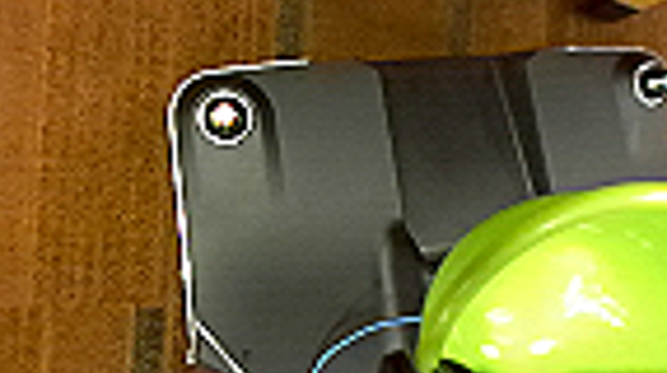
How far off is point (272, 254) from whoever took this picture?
Approximately 0.418 metres
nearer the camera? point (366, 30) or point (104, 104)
Point (104, 104)
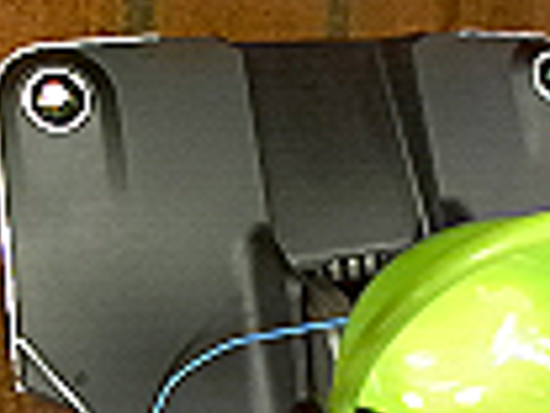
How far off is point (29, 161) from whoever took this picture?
Approximately 0.383 metres
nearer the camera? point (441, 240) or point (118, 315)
Point (441, 240)
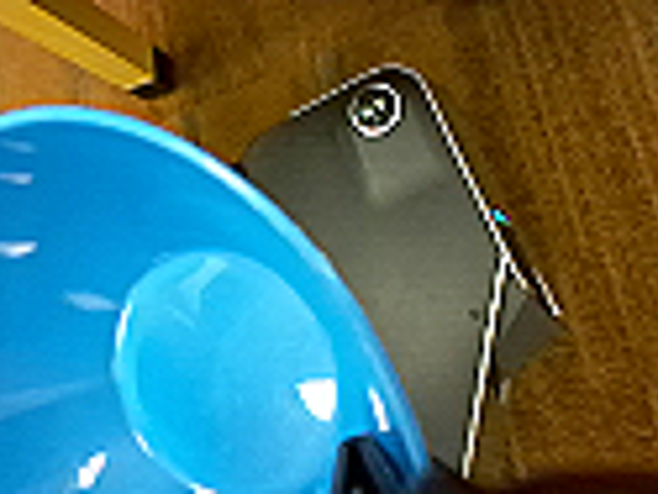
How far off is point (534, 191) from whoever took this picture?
Approximately 0.716 metres
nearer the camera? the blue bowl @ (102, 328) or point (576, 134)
The blue bowl @ (102, 328)
